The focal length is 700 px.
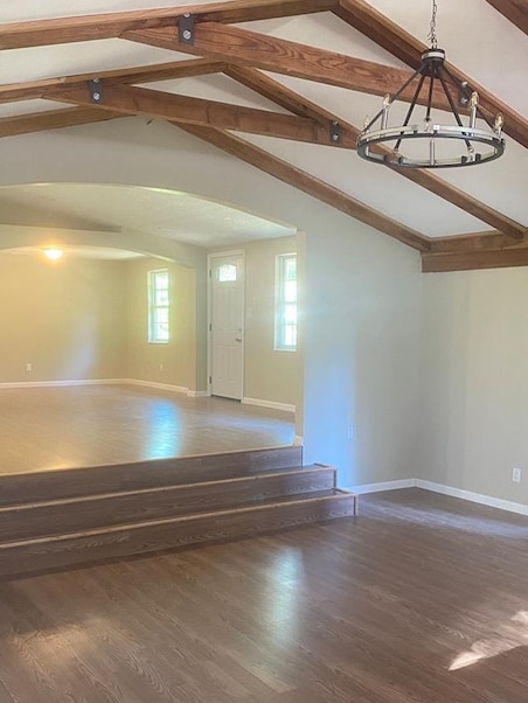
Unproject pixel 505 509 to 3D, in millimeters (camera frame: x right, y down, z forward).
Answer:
(2146, 1408, 6071)

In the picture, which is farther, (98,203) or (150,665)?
(98,203)

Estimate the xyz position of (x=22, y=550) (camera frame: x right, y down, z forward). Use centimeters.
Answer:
(-157, 130, 449)

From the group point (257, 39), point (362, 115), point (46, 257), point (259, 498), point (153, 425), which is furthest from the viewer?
point (46, 257)

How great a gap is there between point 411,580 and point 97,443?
3.20m

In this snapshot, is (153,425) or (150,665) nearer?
(150,665)

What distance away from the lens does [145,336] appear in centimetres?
1182

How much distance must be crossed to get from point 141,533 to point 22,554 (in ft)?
2.69

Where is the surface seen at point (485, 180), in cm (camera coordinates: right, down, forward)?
(161, -123, 515)

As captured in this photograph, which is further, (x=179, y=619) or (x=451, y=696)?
(x=179, y=619)

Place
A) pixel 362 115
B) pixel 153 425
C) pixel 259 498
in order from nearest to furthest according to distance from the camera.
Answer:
pixel 362 115, pixel 259 498, pixel 153 425

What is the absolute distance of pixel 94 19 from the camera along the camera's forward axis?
3030 millimetres

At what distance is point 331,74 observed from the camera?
377 centimetres

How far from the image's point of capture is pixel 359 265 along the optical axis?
21.3 feet

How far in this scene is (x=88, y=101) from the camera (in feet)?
13.9

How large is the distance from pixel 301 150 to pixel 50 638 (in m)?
3.93

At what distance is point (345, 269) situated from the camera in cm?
643

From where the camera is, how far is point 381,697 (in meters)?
2.96

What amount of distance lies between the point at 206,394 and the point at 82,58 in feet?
23.3

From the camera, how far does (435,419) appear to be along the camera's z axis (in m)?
6.77

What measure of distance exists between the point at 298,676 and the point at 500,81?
3293 mm

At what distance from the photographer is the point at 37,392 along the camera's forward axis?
10519 mm

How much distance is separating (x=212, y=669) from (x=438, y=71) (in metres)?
2.76
